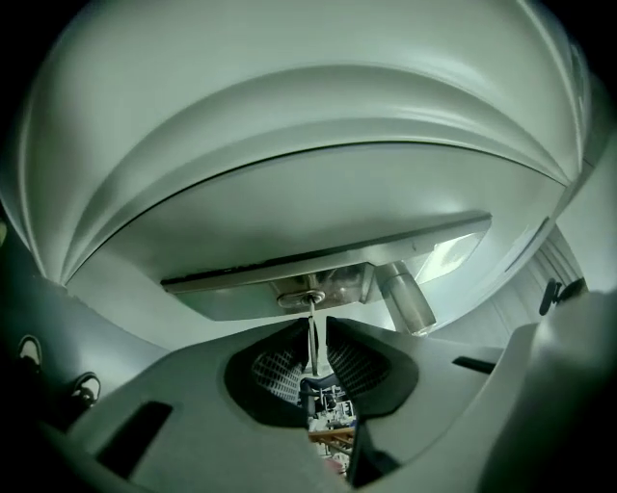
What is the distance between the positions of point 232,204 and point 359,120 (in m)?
0.067

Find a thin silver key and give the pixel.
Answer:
(311, 333)

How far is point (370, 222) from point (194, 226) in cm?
10.1

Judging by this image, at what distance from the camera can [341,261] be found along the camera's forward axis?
0.100m

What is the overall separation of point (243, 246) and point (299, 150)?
0.059 m

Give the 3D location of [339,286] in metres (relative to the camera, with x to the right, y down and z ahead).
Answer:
(0.021, 0.031, 0.109)

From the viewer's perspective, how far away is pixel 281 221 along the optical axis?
0.075 metres

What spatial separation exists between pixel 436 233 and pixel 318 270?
0.093 m

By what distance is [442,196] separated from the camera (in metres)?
0.076

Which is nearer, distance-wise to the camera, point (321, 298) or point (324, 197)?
point (324, 197)

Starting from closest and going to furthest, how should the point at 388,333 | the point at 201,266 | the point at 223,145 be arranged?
1. the point at 223,145
2. the point at 388,333
3. the point at 201,266

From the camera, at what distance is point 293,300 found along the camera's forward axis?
11.0 cm

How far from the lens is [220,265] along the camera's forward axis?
102mm

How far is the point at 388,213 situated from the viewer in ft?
0.263

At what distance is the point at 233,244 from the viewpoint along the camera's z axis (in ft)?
0.258

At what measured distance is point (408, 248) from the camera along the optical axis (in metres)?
0.089

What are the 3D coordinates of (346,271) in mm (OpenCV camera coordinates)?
(24, 17, 101)

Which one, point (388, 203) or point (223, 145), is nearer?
point (223, 145)

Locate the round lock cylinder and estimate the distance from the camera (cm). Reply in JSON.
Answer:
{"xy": [302, 299], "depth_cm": 11.1}
